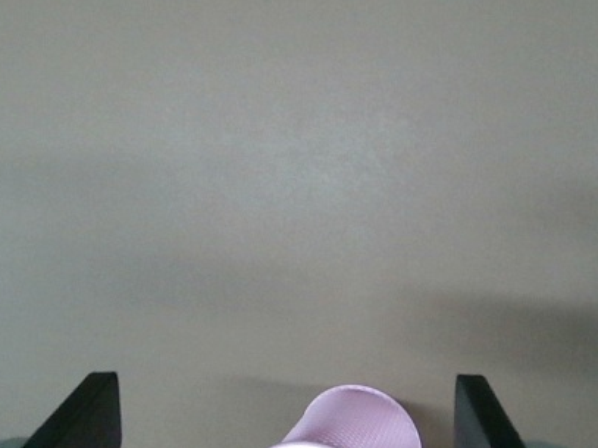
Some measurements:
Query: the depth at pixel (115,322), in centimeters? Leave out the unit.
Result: 43.6
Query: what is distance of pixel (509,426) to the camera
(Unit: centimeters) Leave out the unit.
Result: 12.2
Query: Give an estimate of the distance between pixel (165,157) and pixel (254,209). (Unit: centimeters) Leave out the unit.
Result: 7.9
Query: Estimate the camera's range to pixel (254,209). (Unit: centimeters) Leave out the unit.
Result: 39.2
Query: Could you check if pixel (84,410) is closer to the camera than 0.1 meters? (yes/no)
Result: No.
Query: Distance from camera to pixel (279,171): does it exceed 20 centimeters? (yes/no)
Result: Yes.
